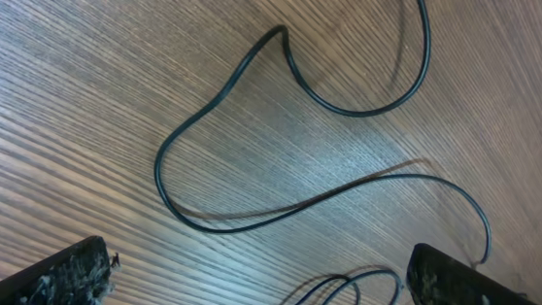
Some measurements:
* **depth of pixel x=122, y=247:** 20.7 centimetres
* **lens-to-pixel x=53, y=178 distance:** 17.1 centimetres
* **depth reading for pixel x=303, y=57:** 18.5 centimetres
